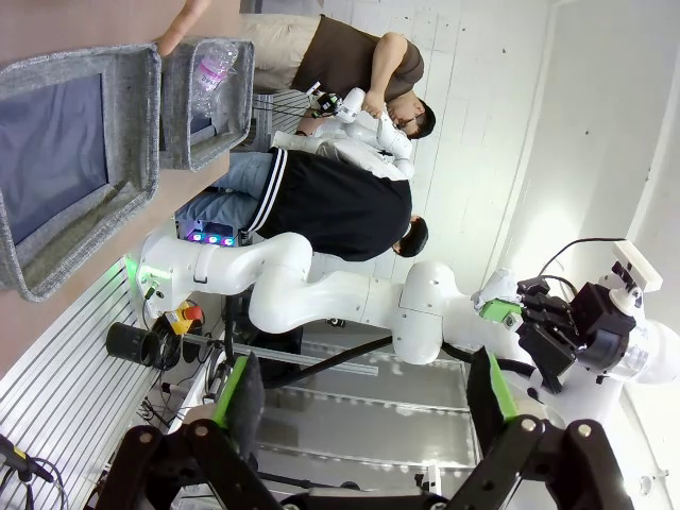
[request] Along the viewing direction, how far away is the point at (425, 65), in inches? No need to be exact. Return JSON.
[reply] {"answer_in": 112}
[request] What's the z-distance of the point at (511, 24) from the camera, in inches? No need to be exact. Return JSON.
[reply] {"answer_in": 101}
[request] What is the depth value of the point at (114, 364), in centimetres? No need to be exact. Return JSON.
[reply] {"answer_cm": 76}
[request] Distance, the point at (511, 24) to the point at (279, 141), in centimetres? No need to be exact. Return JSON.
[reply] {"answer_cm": 231}
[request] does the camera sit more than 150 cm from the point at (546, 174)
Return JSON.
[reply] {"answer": true}
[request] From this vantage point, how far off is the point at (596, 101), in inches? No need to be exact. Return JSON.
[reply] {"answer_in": 77}
